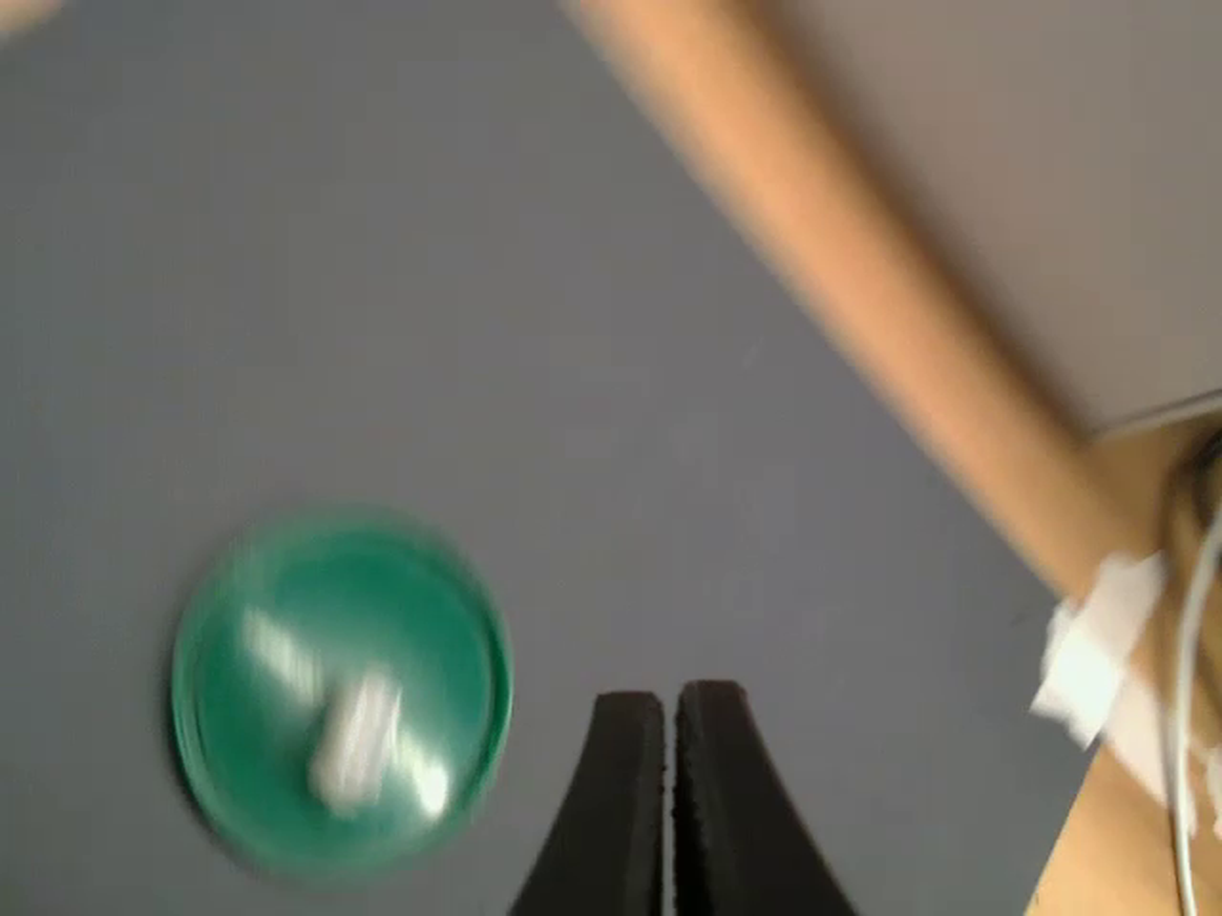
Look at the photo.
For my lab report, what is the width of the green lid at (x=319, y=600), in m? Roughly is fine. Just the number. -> 0.08
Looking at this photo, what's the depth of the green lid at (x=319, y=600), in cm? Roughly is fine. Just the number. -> 29
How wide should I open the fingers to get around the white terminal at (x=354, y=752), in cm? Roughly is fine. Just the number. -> 2
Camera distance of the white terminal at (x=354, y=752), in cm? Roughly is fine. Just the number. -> 29
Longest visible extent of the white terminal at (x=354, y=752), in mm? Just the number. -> 35
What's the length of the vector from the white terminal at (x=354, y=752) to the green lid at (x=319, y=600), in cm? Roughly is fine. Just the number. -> 4
